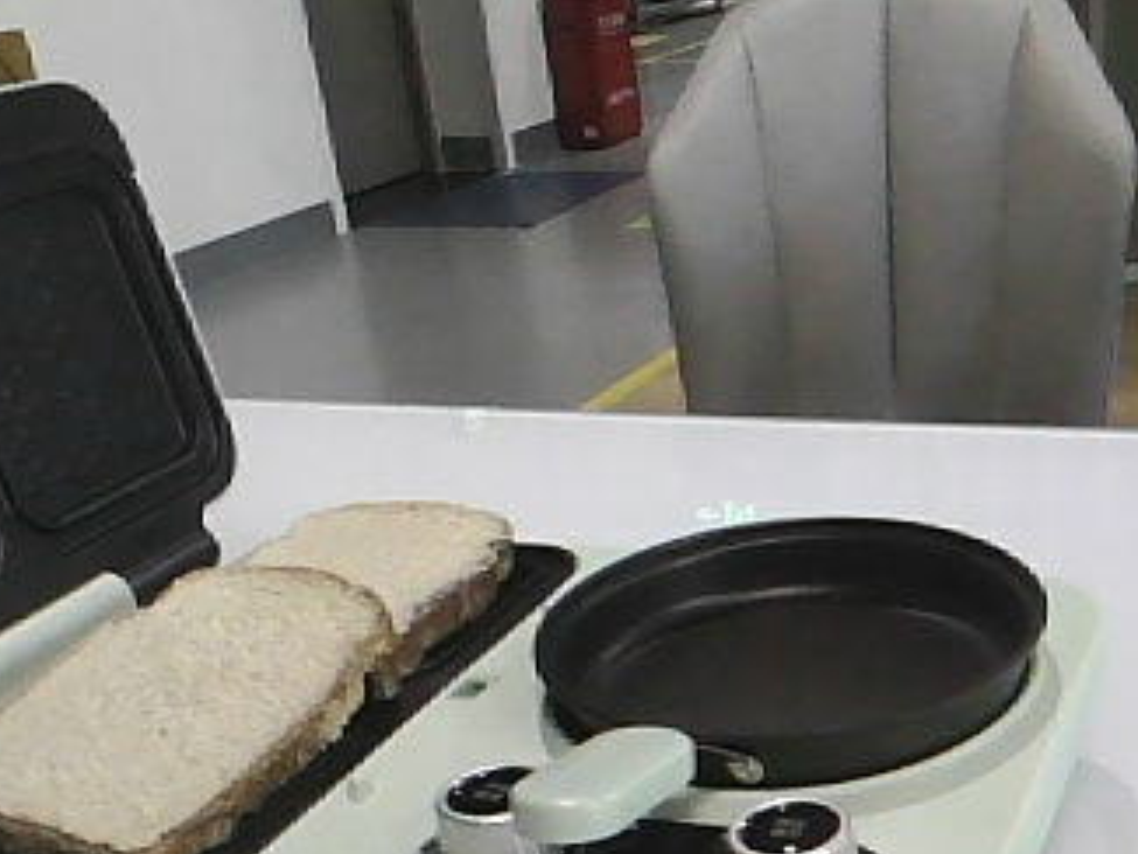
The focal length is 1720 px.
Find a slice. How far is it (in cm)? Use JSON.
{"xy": [134, 750], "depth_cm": 50.4}
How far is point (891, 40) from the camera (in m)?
1.770
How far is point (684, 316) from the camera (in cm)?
176.4
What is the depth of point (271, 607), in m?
0.561
